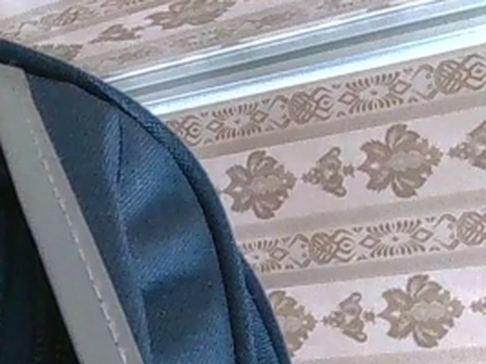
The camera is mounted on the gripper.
Taking depth into account, pixel (250, 215) and pixel (327, 105) are 131mm apart.
Comparing how far pixel (327, 105) and pixel (13, 31) are from the camera, the nearer is pixel (13, 31).
Along the camera's viewing axis, pixel (393, 204) is 703mm out.
In this image, the depth of pixel (250, 215) is roughly 737mm.
Seen from the camera, pixel (459, 326) lies at a depth of 684mm.
Relative to the camera, pixel (410, 74) sits at a depth of 704mm.
